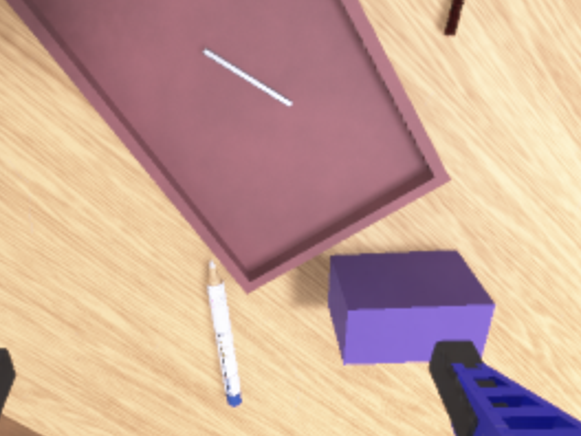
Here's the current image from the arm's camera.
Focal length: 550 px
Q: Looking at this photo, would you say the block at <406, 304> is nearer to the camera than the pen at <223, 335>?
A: Yes
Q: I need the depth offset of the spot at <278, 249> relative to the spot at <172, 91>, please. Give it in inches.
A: Approximately 1.9 inches
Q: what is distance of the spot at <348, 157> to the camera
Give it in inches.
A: Approximately 11.8 inches
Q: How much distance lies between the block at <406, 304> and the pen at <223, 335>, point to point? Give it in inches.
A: Approximately 4.6 inches
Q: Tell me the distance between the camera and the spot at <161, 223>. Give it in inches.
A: Approximately 12.2 inches
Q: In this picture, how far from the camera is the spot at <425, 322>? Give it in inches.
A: Approximately 11.5 inches
